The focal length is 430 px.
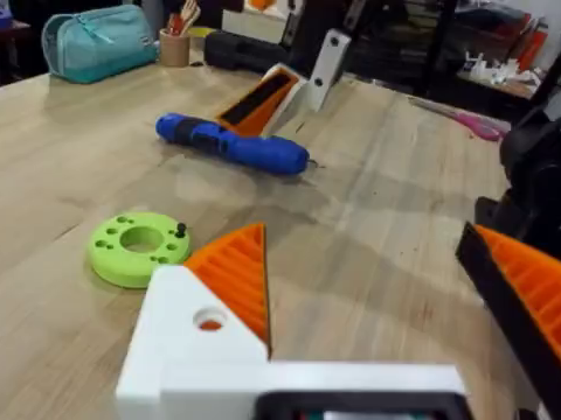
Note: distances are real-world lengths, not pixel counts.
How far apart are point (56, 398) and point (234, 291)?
8.36 inches

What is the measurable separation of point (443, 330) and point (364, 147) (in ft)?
1.125

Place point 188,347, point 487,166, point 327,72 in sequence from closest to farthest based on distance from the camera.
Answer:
1. point 188,347
2. point 327,72
3. point 487,166

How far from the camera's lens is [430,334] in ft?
1.219

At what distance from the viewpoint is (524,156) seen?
38.4 cm

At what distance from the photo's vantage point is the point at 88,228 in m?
0.402

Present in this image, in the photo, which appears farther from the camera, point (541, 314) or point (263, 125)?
point (263, 125)

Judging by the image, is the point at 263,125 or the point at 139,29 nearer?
the point at 263,125

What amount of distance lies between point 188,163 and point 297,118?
24.3cm

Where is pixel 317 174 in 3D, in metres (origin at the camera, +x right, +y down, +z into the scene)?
(0.048, -0.047, 0.564)

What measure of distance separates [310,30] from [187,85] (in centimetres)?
42.7

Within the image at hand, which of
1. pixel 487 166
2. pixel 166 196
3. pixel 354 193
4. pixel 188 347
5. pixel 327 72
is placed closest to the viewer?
pixel 188 347

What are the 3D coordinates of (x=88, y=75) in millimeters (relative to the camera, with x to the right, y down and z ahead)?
(-307, -216, 671)

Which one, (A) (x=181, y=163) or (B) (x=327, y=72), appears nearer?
(B) (x=327, y=72)

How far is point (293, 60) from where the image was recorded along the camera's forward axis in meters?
0.373

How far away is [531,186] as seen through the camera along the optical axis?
1.280ft

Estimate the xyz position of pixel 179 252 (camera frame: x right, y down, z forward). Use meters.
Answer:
(-0.089, 0.037, 0.370)

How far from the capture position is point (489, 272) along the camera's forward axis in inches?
5.83

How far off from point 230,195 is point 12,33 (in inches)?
54.08

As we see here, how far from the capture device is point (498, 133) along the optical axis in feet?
2.623

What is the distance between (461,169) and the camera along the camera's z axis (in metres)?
0.652

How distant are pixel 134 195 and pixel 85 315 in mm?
167

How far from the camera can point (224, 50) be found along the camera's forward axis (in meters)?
0.816
